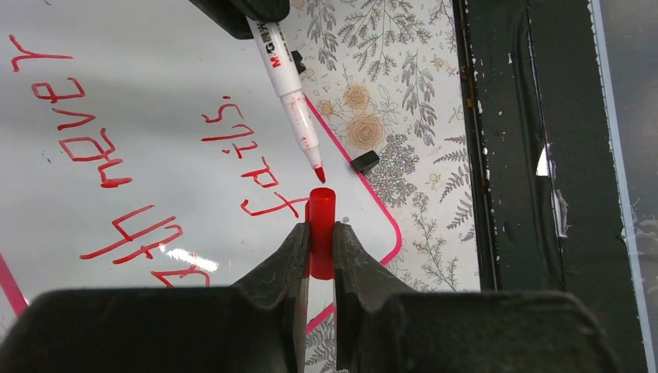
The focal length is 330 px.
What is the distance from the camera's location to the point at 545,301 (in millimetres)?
33

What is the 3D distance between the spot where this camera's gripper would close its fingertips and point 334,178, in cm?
18.7

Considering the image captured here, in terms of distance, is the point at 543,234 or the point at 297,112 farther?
the point at 543,234

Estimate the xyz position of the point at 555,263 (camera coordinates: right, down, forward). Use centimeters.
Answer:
(22.9, 7.4, 33.7)

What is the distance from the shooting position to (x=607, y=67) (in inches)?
13.30

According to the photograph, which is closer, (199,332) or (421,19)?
(199,332)

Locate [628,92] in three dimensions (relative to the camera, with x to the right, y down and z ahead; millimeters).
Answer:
(301, -99, 333)

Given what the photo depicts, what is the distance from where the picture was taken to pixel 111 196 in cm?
23.0

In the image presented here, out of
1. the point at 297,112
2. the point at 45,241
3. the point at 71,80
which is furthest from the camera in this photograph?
the point at 71,80

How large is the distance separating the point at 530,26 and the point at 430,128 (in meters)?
0.150

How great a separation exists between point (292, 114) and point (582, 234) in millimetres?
349

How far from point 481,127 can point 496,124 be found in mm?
16

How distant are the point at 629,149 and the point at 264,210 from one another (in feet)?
1.193

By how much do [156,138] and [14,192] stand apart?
9.3 centimetres

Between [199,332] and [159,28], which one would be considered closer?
[199,332]

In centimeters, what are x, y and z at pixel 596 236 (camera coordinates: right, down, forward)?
(26.6, 4.7, 33.1)

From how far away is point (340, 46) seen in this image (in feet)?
1.283

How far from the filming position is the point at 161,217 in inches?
9.45

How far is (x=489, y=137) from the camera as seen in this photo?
356 mm

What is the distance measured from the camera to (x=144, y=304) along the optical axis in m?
0.033

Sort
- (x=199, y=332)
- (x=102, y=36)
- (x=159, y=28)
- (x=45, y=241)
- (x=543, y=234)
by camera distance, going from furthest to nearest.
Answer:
(x=543, y=234), (x=159, y=28), (x=102, y=36), (x=45, y=241), (x=199, y=332)

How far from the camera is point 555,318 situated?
32mm

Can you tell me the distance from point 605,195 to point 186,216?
0.393 metres

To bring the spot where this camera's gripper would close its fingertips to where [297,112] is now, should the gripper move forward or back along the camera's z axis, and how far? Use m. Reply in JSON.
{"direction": "back", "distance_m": 0.030}

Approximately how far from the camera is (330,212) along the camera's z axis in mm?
138

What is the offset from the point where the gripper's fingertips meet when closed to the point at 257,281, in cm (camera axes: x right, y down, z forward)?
(-1.6, 0.4, -6.8)

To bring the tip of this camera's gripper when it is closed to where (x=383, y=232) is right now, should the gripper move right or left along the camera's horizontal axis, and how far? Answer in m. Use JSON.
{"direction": "right", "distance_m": 0.055}
